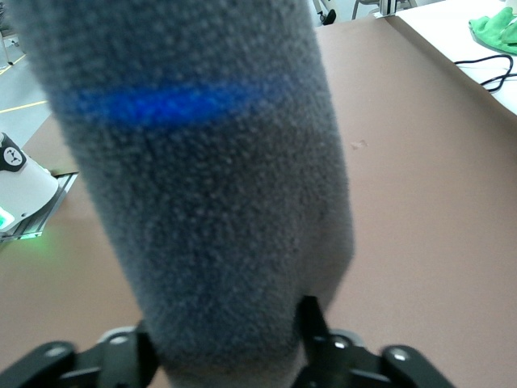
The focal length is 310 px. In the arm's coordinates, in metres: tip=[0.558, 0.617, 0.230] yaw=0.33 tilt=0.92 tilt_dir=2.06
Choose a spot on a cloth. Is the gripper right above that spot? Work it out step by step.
Cloth: at (191, 105)
Going straight down, the gripper lands at: (239, 309)
Offset right in the image: about 0.018 m, ignoring height (the point only appears left of the landing spot because of the viewpoint)
Offset up in the image: about -0.001 m
Image right, in the arm's axes = (cos(yaw), sin(yaw)) = (cos(0.33), sin(0.33)) = (0.946, 0.324)
Image up, in the arm's axes = (-sin(yaw), cos(yaw)) = (-0.324, 0.946)
Move = offset right * image right + offset up * image up = 0.018 * (0.946, 0.324) + (-0.001) * (-0.324, 0.946) = (0.017, 0.005) m
New position = tip + move = (0.558, 0.617) + (0.017, 0.005) = (0.575, 0.622) m
Length of the move = sqrt(0.017^2 + 0.005^2) = 0.018 m
Lined up (within 0.02 m)? 0.018 < 0.02, so yes
